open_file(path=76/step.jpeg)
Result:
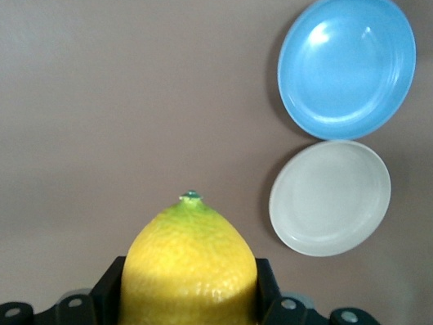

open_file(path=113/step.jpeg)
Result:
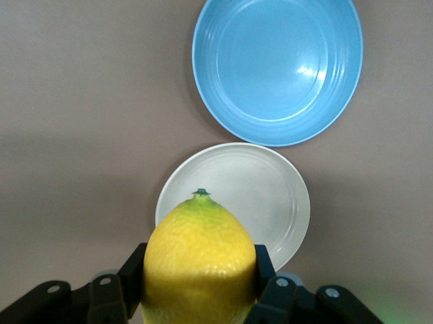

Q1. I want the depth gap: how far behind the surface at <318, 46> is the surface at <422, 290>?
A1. by 11.6 centimeters

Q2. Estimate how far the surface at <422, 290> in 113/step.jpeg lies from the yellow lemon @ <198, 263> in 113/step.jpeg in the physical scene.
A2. About 49.3 centimeters apart.

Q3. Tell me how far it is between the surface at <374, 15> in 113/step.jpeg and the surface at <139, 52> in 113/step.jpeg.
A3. It comes to 28.4 centimeters.

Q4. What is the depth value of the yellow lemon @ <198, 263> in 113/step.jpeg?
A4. Looks like 10.8 centimeters.

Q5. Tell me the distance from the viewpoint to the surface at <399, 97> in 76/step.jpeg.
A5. The depth is 45.3 centimeters.

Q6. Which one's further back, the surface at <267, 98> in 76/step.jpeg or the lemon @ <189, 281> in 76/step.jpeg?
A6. The surface at <267, 98> in 76/step.jpeg is further.

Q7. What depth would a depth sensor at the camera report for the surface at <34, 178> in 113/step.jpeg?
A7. 31.0 centimeters or so.

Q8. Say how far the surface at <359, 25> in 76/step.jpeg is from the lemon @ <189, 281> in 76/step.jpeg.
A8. Estimated: 44.2 centimeters.

